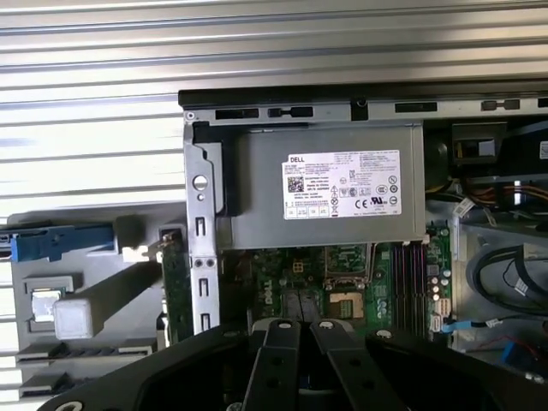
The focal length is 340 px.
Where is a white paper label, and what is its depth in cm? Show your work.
Position in the image: (347, 183)
Endpoints: (283, 187), (400, 182)
Span in the image = sqrt((400 - 283)^2 + (187 - 182)^2) = 117 px
Physical span ≈ 7.7 cm
Depth = focal length * physical span / span in the image = 340 * 7.7 / 117 = 22.4 cm
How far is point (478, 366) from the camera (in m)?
0.090
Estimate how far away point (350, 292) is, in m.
0.369
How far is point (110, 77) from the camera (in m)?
0.371
